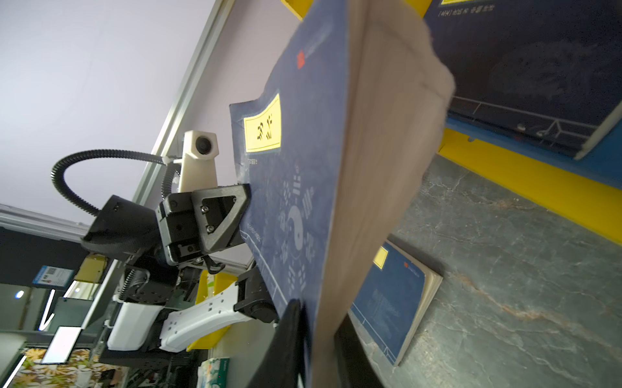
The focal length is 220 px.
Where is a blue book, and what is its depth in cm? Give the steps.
Pixel: (400, 286)
Edge pixels: (372, 338), (414, 258)
Size in the image = √((414 − 372)² + (338 − 258)²) = 90 px
Physical size ≈ 13.0 cm
Distance = focal length × physical size / size in the image = 220 × 13.0 / 90 = 31.8 cm
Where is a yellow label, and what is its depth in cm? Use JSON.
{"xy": [262, 125], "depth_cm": 16.0}
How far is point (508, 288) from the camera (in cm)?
24.0
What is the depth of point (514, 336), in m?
0.224
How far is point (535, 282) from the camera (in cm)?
22.6
